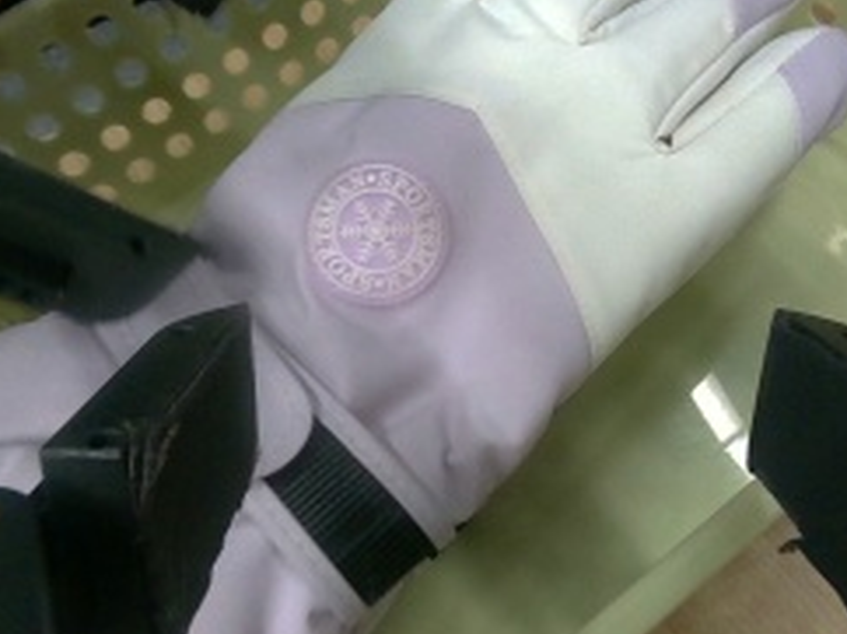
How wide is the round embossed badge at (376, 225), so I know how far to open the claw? 2.8cm
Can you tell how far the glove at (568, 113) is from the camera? 16.0cm
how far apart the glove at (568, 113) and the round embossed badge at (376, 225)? 4.7cm
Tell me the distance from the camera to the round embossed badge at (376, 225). 15.6cm
